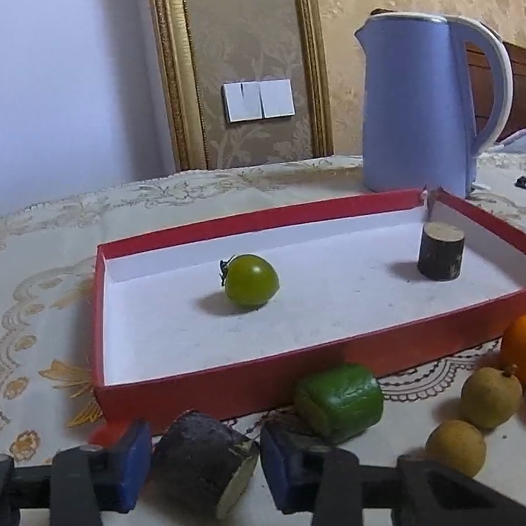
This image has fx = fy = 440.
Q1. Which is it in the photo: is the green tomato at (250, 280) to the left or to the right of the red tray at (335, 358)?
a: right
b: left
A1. b

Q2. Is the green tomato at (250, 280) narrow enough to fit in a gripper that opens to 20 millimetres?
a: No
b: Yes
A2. a

